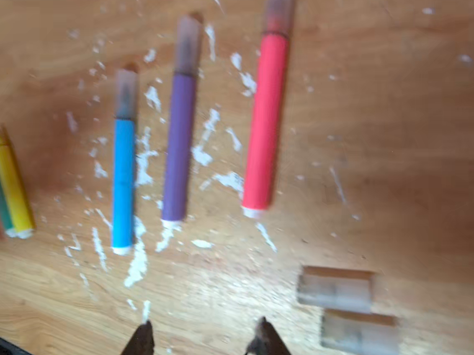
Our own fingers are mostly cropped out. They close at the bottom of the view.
forward distance from the gripper tips along the gripper's pointing direction to the blue pen at pixel (x=126, y=77): 7 inches.
the yellow pen at pixel (x=0, y=145) left/right from fingers: Left by 9 inches.
the translucent pen cap at pixel (x=279, y=9) relative offset (hand frame): Right by 2 inches, up by 4 inches, forward by 5 inches.
Image-frame vertical shift to point the jaws at the blue pen at pixel (x=126, y=77): Up.
the blue pen at pixel (x=126, y=77) lateral offset from jaws: Left by 2 inches.
the yellow pen at pixel (x=0, y=145) forward offset from the fingertips along the gripper's pointing direction: 9 inches.
